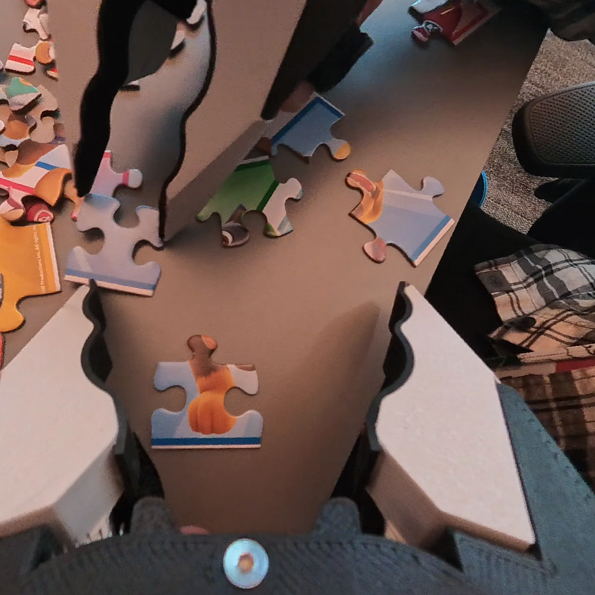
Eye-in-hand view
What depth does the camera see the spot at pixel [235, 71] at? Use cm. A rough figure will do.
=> 11 cm
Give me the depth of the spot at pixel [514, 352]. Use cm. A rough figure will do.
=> 28 cm
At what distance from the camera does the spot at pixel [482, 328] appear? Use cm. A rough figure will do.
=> 30 cm
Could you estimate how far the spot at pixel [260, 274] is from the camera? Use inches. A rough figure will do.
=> 6 in
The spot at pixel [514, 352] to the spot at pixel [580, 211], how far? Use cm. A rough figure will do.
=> 32 cm
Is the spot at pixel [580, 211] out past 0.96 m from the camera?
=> no
